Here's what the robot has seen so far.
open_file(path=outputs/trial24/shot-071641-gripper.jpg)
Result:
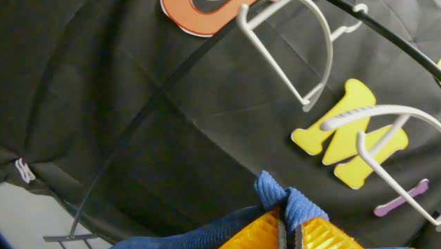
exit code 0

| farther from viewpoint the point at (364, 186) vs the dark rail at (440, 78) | the point at (364, 186) |
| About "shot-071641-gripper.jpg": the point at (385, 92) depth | 51.9 cm |
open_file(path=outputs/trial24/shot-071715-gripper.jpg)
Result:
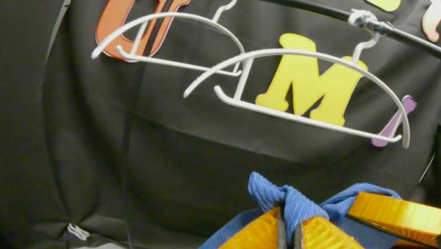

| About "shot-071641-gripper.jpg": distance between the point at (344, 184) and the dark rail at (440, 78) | 51.5 cm |
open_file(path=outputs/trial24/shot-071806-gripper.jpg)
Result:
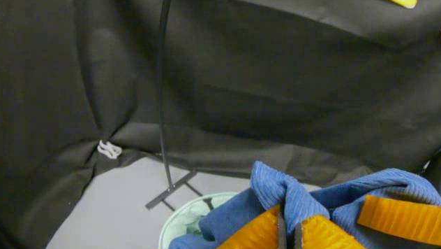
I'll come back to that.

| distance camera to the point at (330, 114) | 70.0 cm |
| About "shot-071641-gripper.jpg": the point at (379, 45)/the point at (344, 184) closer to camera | the point at (379, 45) |
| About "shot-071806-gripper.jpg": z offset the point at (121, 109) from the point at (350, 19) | 38.9 cm |
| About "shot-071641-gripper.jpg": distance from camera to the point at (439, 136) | 50.2 cm |
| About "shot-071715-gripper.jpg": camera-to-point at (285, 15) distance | 58.7 cm |
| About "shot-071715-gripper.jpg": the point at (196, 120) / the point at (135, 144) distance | 24.3 cm |
